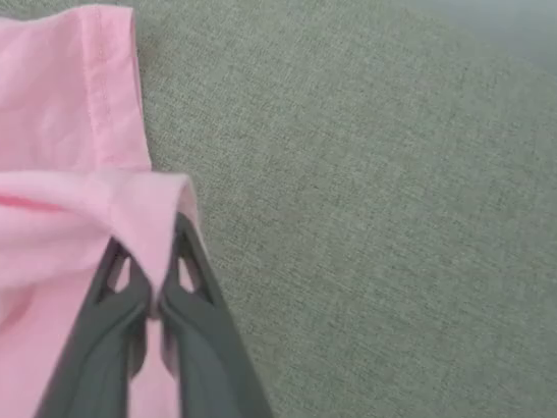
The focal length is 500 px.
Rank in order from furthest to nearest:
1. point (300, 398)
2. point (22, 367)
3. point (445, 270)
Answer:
point (445, 270) → point (300, 398) → point (22, 367)

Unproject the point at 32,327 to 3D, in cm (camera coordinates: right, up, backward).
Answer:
(-8.5, -4.2, -16.5)

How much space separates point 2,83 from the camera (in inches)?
6.86

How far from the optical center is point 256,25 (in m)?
0.222

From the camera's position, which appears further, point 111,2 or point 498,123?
point 498,123

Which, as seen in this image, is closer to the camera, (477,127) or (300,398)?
(300,398)

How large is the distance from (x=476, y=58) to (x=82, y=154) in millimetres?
183

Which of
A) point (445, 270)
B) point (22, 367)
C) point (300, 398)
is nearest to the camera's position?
point (22, 367)

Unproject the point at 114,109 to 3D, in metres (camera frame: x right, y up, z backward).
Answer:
(-0.065, 0.039, -0.192)

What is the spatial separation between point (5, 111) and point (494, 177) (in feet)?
0.666

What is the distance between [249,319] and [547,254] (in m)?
0.128

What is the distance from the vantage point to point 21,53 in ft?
0.589

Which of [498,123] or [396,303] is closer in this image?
[396,303]

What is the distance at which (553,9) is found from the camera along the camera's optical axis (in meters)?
0.340

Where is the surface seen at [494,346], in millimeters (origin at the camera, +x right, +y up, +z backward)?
(79, -51, -221)

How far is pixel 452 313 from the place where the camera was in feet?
0.717

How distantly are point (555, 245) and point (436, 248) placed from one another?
0.053m

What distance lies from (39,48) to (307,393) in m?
0.166

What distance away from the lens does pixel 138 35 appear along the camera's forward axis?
0.670ft

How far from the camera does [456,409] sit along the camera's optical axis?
0.211 m

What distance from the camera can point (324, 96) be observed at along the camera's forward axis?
0.223m

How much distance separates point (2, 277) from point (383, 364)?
141 millimetres

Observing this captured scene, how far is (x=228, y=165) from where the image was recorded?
7.97 inches
